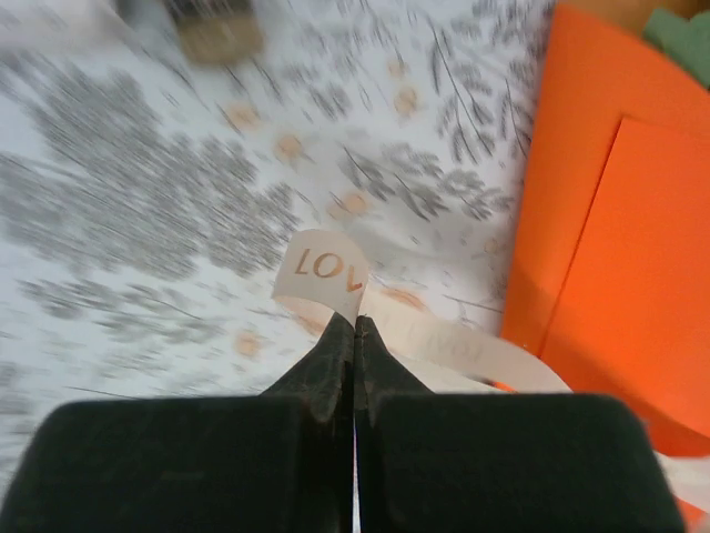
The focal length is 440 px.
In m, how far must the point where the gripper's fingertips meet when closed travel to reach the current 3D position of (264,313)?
0.12

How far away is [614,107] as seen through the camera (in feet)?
0.73

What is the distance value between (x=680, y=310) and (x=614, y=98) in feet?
0.43

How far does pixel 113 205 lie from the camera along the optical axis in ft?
0.75

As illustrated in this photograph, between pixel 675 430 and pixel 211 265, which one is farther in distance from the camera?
pixel 675 430

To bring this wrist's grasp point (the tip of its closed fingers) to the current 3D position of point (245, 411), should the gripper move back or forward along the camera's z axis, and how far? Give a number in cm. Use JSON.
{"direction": "back", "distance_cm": 11.6}

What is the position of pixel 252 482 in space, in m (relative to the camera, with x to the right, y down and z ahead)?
(-0.007, 0.015, 0.030)

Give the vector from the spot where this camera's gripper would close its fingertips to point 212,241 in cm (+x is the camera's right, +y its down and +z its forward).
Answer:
(-7.9, -3.3, 9.3)

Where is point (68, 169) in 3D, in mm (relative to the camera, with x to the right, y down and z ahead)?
(-145, -50, 221)

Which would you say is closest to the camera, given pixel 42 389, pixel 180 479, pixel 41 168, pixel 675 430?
pixel 180 479

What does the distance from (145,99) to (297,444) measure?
229mm

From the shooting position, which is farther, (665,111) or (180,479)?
(665,111)

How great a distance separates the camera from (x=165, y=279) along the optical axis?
244mm

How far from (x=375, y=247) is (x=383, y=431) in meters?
0.22

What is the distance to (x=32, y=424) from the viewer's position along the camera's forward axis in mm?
255

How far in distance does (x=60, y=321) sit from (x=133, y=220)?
0.07 metres

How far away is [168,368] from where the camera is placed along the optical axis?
25.9 centimetres

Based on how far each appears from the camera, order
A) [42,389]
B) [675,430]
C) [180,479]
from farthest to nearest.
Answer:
[675,430]
[42,389]
[180,479]

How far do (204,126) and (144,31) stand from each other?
5.0 cm

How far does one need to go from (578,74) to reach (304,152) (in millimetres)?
149

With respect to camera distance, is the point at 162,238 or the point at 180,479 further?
the point at 162,238

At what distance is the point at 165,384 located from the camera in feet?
0.86

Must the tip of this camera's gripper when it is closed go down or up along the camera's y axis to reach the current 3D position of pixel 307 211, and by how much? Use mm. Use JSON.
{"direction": "up", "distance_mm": 50}

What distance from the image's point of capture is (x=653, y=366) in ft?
0.86

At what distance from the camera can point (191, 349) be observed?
258 mm

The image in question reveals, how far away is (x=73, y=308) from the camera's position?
0.24 m

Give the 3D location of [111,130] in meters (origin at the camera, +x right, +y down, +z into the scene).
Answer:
(-0.122, -0.070, 0.220)
